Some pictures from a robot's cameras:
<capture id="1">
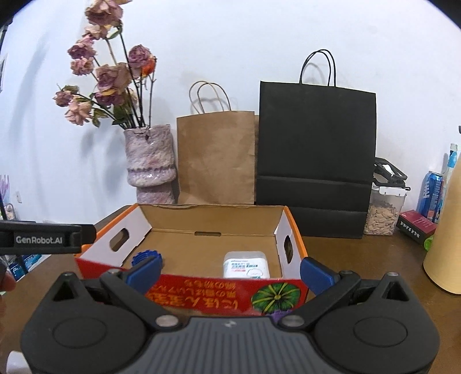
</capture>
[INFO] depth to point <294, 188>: 43.7 centimetres
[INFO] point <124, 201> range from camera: 69.7 centimetres
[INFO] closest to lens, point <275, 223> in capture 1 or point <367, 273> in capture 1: point <367, 273> in capture 1
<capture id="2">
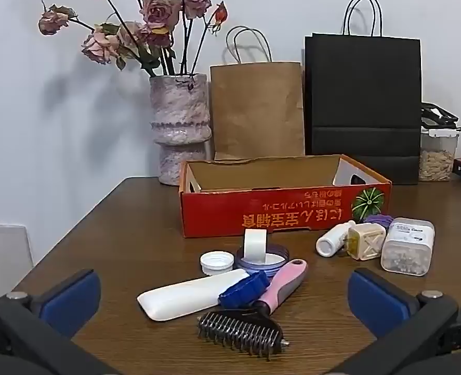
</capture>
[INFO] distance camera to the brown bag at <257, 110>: 85.3 centimetres
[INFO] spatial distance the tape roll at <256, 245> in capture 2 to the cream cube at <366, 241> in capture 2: 14.7 centimetres
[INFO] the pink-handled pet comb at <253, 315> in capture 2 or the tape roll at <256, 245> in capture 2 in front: the pink-handled pet comb
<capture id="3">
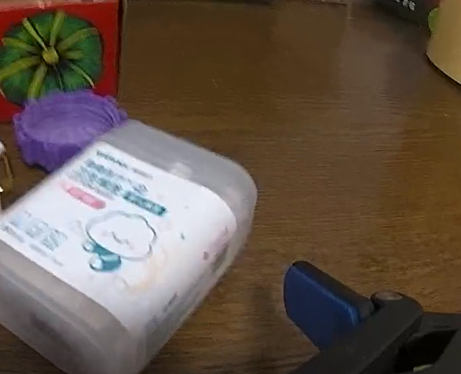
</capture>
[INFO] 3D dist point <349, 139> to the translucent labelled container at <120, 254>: 19.5 centimetres
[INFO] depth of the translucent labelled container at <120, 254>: 13.7 centimetres
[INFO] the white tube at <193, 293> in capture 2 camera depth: 39.5 centimetres
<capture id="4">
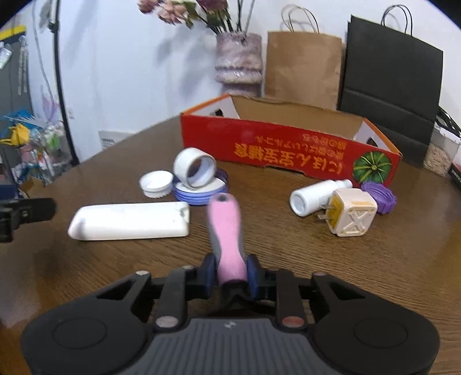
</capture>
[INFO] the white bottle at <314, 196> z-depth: 21.4 centimetres
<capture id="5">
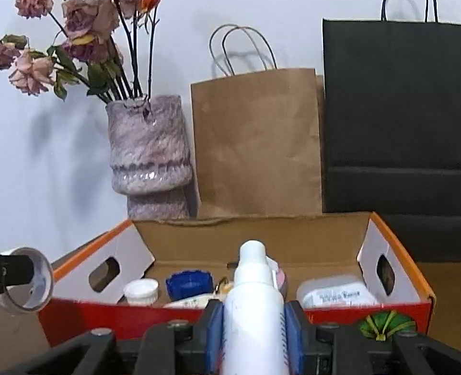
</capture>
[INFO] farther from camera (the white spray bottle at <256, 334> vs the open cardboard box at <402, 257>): the open cardboard box
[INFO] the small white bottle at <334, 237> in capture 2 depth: 50.4 centimetres
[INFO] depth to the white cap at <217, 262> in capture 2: 46.9 centimetres
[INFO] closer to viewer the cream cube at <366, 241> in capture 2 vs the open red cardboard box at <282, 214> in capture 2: the cream cube
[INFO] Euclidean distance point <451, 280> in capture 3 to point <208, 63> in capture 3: 22.9 centimetres
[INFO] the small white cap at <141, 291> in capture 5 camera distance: 38.9 centimetres
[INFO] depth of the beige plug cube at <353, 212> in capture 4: 18.2 centimetres
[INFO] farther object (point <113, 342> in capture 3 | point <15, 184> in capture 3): point <15, 184> in capture 3
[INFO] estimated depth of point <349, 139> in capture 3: 29.5 centimetres
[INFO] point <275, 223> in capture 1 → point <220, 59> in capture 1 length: 44.4 centimetres
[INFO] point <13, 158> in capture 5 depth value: 79.9 centimetres
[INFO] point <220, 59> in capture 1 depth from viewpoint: 46.6 centimetres
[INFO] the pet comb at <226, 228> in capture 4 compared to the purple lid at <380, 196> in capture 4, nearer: the pet comb
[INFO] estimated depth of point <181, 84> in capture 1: 51.3 centimetres
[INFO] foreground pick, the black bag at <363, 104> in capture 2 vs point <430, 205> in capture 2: point <430, 205> in capture 2
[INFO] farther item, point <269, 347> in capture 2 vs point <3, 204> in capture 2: point <3, 204> in capture 2
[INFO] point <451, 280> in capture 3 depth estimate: 21.2 centimetres
